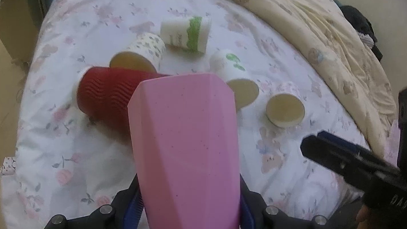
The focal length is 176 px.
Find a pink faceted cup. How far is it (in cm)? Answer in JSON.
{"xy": [187, 165], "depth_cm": 7.6}
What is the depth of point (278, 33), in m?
0.414
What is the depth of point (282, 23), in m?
0.385
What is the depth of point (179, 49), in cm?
30.1
